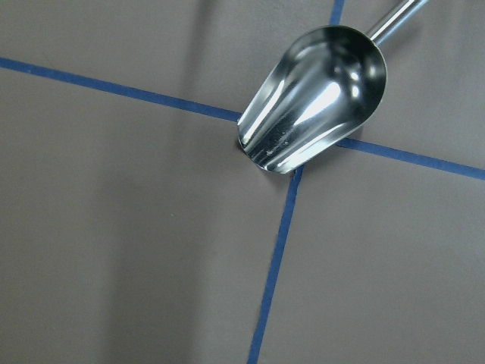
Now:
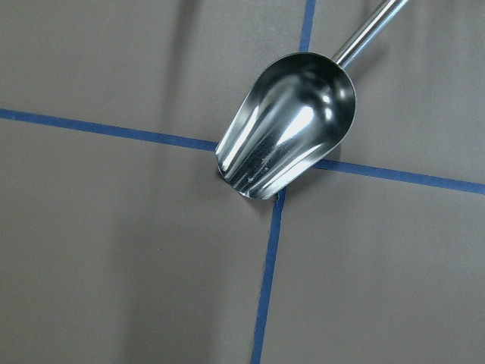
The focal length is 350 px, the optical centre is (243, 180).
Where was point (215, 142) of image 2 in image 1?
[238, 113]
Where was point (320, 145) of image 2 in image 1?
[344, 124]
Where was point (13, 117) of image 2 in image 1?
[29, 71]
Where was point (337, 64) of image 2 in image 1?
[371, 40]
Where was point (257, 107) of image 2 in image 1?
[283, 80]
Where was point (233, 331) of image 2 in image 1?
[242, 299]
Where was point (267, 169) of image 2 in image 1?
[287, 143]
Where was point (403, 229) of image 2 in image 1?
[416, 212]
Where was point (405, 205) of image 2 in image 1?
[421, 190]
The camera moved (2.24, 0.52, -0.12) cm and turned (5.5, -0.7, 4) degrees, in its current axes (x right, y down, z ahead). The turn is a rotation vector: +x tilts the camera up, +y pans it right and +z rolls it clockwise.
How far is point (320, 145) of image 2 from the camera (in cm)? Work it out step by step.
Same point in image 1: (344, 124)
Lens distortion: small
Corrected for the turn = (344, 124) rotated by (-5.5, 0.7, -4) degrees = (344, 151)
Parallax in x = 344 - 320 = 24 px
Pixels from centre = 344 - 243 = 101 px
Depth = (focal length * move right - pixels from centre * move ahead) / parallax = (350 * 2.24 - 101 * (-0.12)) / 24 = (784 - (-12.12)) / 24 = 796.12 / 24 = 33.2 cm
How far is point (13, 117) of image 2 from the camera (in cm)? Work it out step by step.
Same point in image 1: (29, 71)
Lens distortion: small
Corrected for the turn = (29, 71) rotated by (-5.5, 0.7, -4) degrees = (34, 122)
Parallax in x = 34 - 13 = 21 px
Pixels from centre = 34 - 243 = -209 px
Depth = (focal length * move right - pixels from centre * move ahead) / parallax = (350 * 2.24 - (-209) * (-0.12)) / 21 = (784 - 25.08) / 21 = 758.92 / 21 = 36.1 cm
